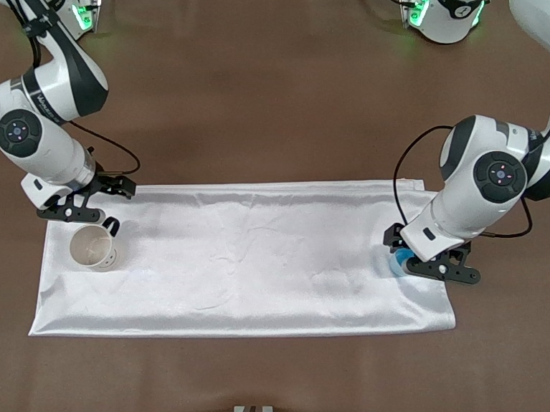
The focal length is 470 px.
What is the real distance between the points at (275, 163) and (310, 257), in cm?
24.6
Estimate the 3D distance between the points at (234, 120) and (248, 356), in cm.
56.1
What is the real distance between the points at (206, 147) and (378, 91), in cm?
46.2
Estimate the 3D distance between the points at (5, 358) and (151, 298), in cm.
32.9
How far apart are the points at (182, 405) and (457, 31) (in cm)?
111.6
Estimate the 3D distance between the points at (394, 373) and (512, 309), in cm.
29.8
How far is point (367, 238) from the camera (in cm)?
106.7
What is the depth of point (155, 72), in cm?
124.2
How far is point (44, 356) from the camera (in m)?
1.004
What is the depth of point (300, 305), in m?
1.024
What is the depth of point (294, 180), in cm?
112.7
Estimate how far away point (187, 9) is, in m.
1.297
